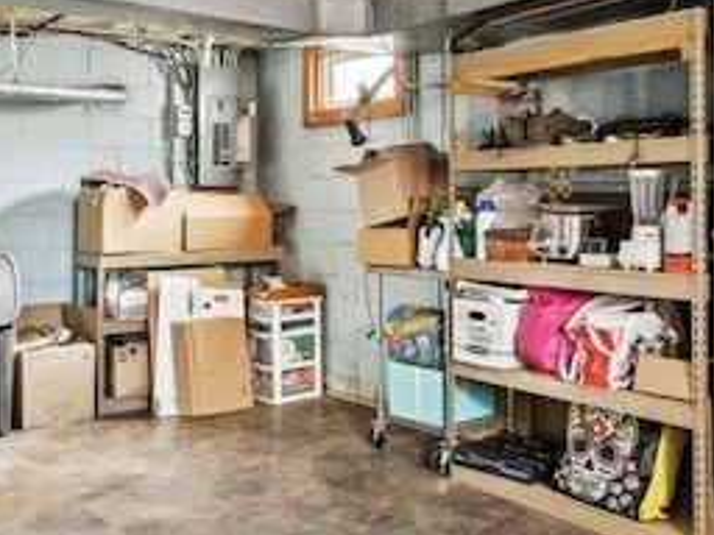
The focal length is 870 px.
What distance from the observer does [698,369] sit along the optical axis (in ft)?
10.0

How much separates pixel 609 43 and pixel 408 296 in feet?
7.45

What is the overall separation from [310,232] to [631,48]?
304 centimetres

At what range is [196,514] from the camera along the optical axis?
3662 millimetres

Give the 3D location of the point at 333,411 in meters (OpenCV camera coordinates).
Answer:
(-0.14, 0.87, 5.35)

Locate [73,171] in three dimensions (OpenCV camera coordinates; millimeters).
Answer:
(-1893, -648, 5832)

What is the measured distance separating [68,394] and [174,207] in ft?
4.18

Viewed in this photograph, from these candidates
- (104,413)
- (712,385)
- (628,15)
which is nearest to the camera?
(712,385)

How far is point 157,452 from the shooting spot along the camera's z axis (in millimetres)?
4542

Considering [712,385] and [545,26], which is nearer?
[712,385]

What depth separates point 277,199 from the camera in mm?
6143

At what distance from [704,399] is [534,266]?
0.87 metres

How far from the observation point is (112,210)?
5232 millimetres

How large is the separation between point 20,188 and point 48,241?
0.38 m

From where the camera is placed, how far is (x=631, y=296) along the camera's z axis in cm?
345

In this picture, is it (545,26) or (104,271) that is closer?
(545,26)

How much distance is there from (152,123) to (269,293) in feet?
5.05

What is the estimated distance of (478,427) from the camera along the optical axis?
4.26 m

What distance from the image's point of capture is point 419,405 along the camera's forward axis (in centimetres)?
460

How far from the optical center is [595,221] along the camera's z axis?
12.1 feet

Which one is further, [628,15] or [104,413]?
[104,413]

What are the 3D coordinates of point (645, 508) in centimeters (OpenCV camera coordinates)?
(110, 92, 333)

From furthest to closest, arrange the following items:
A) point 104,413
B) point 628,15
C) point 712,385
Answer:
point 104,413 → point 628,15 → point 712,385
